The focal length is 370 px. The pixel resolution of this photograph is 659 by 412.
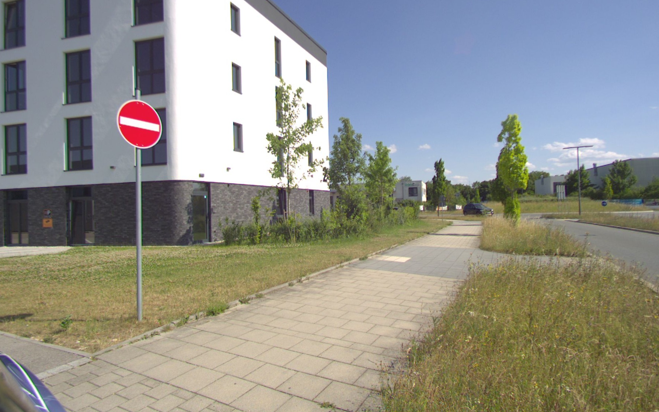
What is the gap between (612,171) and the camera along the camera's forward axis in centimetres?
7624

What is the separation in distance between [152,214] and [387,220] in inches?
535

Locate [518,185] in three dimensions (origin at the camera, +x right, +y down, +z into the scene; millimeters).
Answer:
(9450, -981, 18584)

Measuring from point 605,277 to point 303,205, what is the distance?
852 inches

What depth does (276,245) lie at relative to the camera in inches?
537

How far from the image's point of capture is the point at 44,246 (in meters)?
18.0

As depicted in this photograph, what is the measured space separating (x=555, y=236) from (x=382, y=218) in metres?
10.8

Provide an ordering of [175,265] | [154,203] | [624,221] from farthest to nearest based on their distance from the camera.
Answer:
[624,221], [154,203], [175,265]

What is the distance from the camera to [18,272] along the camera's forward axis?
30.9 ft

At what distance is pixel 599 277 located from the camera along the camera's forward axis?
20.7ft

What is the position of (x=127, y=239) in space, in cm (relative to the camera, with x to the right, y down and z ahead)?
(-935, 151, 1684)

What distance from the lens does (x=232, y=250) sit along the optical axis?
497 inches

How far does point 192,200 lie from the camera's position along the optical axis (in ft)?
54.9

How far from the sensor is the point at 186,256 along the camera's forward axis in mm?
11491

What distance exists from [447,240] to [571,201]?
46252 millimetres

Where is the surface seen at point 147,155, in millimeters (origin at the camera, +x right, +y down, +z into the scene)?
(-8610, -2300, 17217)

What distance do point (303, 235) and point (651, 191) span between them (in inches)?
3231

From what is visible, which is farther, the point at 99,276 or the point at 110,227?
the point at 110,227

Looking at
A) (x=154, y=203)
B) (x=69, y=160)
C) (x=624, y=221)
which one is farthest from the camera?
(x=624, y=221)

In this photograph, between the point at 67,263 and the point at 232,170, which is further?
the point at 232,170

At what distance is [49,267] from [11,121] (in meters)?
13.4

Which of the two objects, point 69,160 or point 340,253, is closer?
point 340,253

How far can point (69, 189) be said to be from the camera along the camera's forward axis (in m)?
17.8
